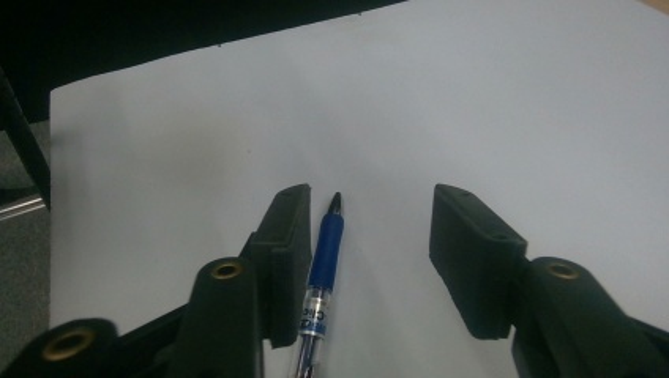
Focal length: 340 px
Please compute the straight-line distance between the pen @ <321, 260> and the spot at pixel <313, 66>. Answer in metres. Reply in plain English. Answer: The actual distance between the pen @ <321, 260> and the spot at pixel <313, 66> is close to 0.159 metres.
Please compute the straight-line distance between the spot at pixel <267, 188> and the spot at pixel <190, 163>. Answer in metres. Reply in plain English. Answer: The actual distance between the spot at pixel <267, 188> and the spot at pixel <190, 163> is close to 0.051 metres.
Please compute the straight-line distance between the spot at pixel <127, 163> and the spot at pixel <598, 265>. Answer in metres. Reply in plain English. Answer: The actual distance between the spot at pixel <127, 163> and the spot at pixel <598, 265> is close to 0.259 metres.
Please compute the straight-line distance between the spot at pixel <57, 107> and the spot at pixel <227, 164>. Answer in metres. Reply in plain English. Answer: The actual distance between the spot at pixel <57, 107> and the spot at pixel <227, 164> is close to 0.137 metres.
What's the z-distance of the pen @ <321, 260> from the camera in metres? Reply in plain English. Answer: The pen @ <321, 260> lies at roughly 0.159 metres from the camera.
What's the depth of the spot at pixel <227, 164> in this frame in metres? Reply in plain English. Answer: The z-distance from the camera to the spot at pixel <227, 164> is 0.201 metres.
